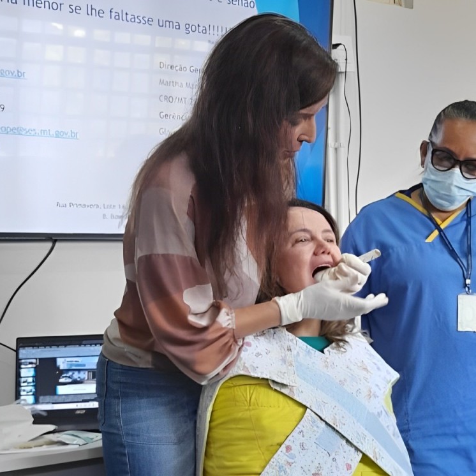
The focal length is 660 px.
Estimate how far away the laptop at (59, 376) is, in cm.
187.8
